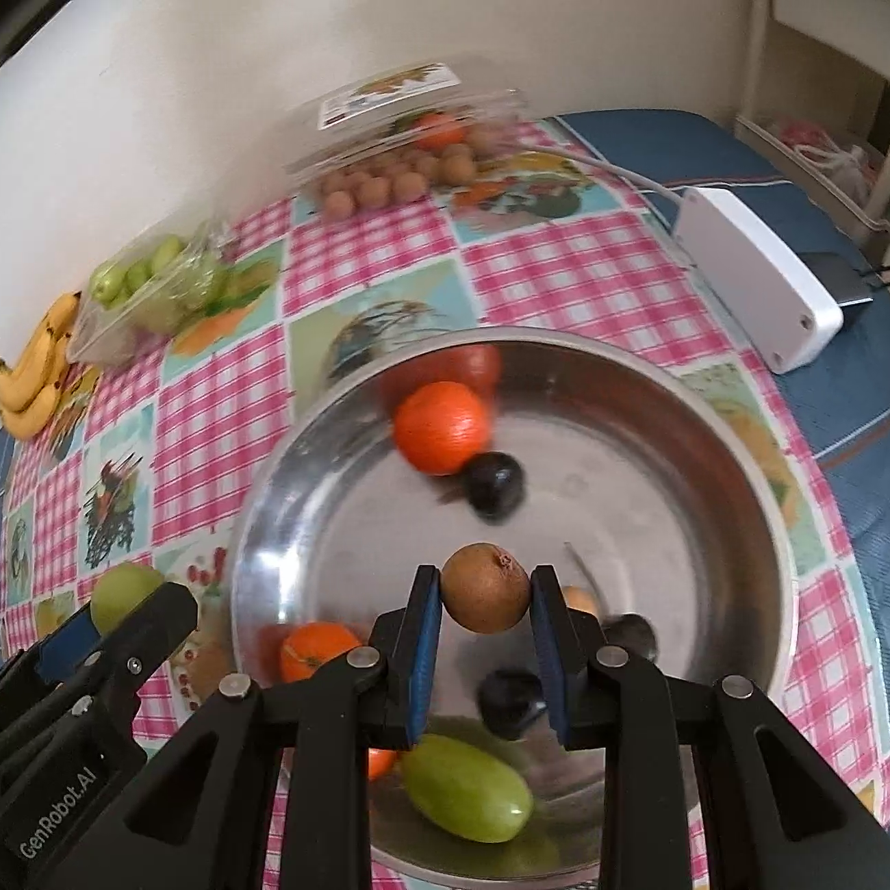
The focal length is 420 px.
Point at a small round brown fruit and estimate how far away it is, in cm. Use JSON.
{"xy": [484, 585], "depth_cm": 10.9}
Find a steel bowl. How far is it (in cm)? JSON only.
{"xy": [647, 505], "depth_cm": 17.2}
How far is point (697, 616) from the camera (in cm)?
15.2
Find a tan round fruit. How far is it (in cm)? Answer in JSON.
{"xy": [457, 171], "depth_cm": 26.1}
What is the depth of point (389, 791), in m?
0.141
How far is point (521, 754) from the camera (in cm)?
14.8
